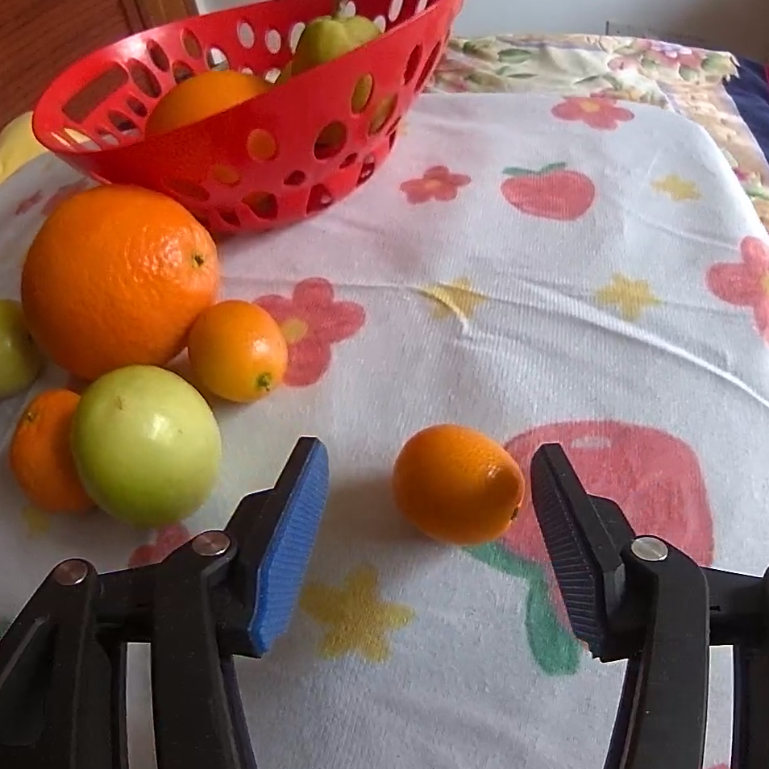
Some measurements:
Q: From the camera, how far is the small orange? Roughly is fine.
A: approximately 12 centimetres
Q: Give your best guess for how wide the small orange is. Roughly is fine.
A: approximately 4 centimetres
